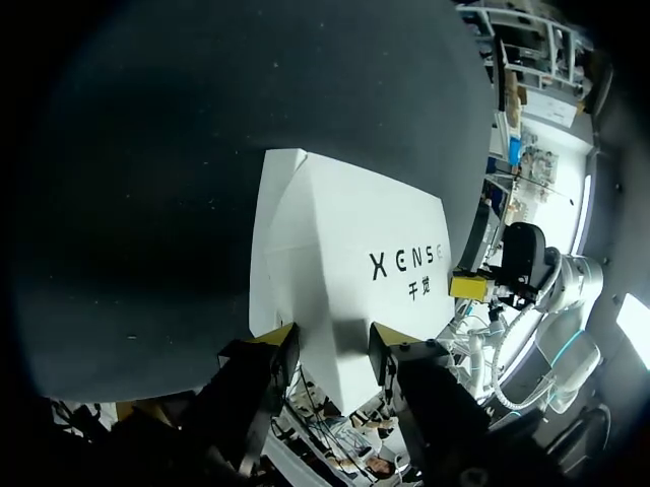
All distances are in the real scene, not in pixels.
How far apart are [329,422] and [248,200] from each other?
199.5 centimetres

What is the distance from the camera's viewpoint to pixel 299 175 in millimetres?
101

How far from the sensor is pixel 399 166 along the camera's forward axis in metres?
0.217

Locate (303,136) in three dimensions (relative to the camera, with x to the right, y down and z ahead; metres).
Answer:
(-0.022, -0.079, 0.132)

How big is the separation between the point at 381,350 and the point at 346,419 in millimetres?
2002

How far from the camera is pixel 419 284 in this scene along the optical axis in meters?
0.163

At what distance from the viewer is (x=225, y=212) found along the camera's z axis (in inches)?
4.64

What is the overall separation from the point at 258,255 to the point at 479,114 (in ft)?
1.942

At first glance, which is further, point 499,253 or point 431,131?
point 499,253

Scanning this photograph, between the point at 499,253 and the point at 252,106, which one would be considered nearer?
the point at 252,106

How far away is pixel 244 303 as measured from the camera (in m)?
0.151

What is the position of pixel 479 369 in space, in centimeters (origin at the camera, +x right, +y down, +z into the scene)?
(92.4, 75.9, 97.0)

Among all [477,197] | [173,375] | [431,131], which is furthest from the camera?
[477,197]

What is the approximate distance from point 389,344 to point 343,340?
0.093 ft

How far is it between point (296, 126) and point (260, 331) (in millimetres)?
148

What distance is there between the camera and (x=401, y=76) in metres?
0.163

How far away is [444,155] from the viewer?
286 mm

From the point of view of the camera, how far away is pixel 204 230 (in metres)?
0.112

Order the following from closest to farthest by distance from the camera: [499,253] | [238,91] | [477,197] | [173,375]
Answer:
[238,91], [173,375], [477,197], [499,253]

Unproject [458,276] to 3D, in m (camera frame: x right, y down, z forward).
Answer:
(0.139, 0.029, 0.210)

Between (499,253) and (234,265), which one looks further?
(499,253)

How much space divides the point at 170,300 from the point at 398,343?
0.455 feet

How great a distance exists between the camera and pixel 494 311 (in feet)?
3.597
